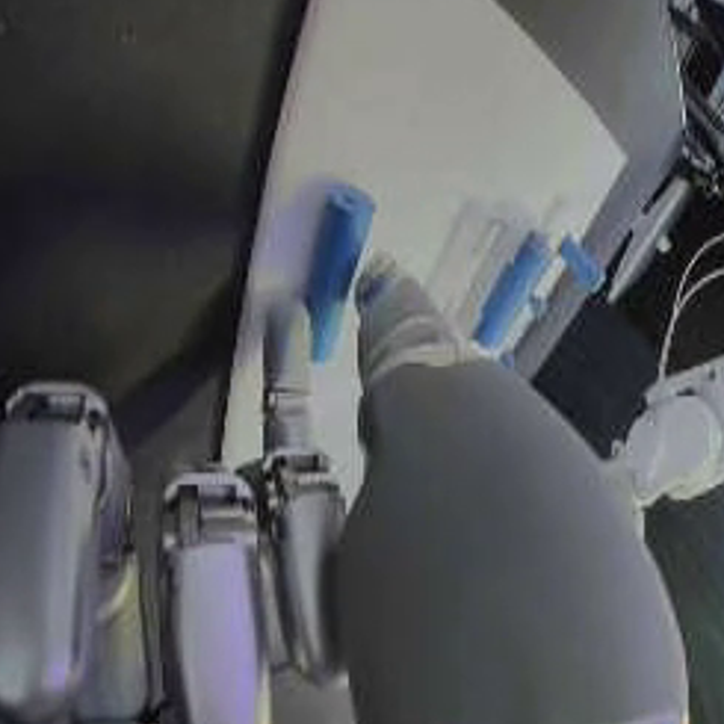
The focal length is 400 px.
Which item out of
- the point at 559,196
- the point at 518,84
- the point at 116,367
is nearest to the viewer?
the point at 116,367

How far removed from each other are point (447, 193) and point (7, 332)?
16.3 cm

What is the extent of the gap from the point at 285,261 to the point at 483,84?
95mm

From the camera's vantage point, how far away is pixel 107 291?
0.300ft

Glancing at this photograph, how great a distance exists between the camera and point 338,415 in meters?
0.221

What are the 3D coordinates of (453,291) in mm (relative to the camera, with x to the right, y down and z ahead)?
(48, -30, 207)

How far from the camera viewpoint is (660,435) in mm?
351

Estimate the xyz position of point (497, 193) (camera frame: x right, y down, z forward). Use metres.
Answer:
(0.070, -0.072, 0.198)

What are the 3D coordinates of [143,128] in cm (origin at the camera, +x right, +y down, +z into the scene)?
(-4.7, -4.2, 7.6)

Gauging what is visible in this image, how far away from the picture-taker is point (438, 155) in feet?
0.490

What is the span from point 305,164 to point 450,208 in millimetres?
87

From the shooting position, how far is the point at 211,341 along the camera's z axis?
12.9cm

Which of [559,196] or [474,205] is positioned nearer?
[474,205]

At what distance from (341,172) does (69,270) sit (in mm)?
81

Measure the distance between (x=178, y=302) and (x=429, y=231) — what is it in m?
0.112

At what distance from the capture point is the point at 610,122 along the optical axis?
0.836 feet

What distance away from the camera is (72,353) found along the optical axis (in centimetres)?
9.2

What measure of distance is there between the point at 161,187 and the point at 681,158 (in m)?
0.836

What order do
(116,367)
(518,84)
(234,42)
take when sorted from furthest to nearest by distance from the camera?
1. (518,84)
2. (116,367)
3. (234,42)

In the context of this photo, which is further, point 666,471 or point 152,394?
point 666,471

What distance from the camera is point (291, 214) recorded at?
11.8 cm

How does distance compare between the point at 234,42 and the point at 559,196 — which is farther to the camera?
the point at 559,196

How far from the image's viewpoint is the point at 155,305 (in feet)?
0.345
